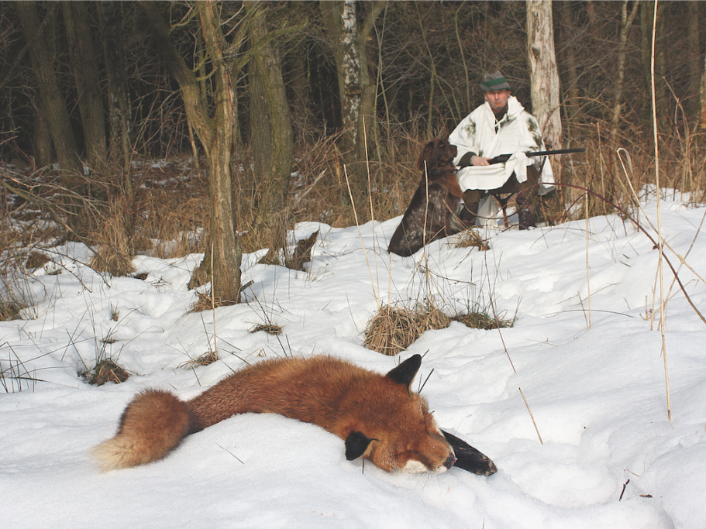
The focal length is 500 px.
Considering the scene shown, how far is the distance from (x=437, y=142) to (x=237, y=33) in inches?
105

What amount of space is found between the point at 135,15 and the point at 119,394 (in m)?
12.0

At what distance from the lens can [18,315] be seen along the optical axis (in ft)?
14.1

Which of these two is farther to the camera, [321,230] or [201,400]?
[321,230]

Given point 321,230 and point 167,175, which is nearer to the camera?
point 321,230

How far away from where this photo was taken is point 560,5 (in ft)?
45.5

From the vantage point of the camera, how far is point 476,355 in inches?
112

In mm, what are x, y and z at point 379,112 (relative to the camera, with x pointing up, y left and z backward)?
(4091, -711, -13507)

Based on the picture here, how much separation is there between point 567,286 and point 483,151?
3.13 m

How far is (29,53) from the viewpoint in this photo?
32.2ft

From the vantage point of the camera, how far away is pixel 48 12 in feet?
32.9

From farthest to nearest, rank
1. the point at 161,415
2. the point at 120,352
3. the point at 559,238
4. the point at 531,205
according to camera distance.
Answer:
the point at 531,205, the point at 559,238, the point at 120,352, the point at 161,415

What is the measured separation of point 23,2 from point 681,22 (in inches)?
710

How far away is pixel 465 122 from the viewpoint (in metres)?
6.60

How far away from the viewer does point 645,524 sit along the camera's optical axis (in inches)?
55.3

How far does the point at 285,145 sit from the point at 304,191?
673 millimetres

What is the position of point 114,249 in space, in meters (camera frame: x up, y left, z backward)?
(0.14, 2.21, -4.65)

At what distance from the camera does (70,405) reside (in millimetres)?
2507

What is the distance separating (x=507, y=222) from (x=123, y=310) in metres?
4.32

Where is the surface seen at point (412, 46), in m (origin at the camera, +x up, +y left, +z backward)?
(5.74, -1.57, -13.18)

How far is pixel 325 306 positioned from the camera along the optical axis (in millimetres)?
4028

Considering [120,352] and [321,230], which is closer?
[120,352]

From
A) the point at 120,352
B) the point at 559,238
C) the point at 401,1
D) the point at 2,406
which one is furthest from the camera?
the point at 401,1
